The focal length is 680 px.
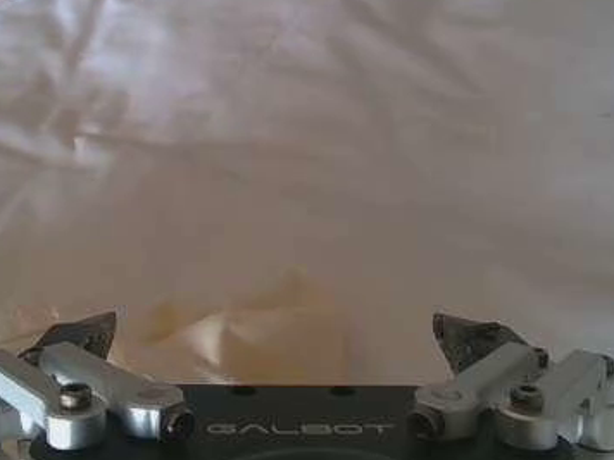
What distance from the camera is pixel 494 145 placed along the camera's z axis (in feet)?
1.298

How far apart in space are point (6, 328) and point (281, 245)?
0.139 meters

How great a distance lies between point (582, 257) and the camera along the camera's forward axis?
1.052ft

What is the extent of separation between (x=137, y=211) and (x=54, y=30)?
1.012 ft

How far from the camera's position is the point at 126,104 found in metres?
0.484

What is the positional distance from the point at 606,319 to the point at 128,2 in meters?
0.492

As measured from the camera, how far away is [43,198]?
1.332 feet

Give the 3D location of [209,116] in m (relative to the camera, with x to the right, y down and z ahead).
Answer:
(-0.066, -0.077, 0.447)

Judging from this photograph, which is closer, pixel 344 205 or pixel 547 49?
pixel 344 205

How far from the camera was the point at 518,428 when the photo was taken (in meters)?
0.121

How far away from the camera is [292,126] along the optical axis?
427 mm

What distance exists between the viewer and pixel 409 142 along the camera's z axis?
1.339ft

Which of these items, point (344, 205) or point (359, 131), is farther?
point (359, 131)

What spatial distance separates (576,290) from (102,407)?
0.783ft

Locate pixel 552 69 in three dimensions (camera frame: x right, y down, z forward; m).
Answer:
(0.153, -0.101, 0.430)

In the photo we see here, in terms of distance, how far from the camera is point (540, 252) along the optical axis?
1.069ft

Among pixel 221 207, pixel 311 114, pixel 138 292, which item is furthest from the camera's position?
pixel 311 114

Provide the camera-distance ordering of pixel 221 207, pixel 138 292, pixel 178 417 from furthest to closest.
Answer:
pixel 221 207 → pixel 138 292 → pixel 178 417

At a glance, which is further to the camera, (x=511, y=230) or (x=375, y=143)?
(x=375, y=143)

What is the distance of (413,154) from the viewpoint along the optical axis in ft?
1.314

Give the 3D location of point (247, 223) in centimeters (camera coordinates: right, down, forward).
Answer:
(-3.3, -0.4, 36.5)

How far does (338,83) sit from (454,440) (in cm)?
35.8

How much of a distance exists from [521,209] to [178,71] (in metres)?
0.273
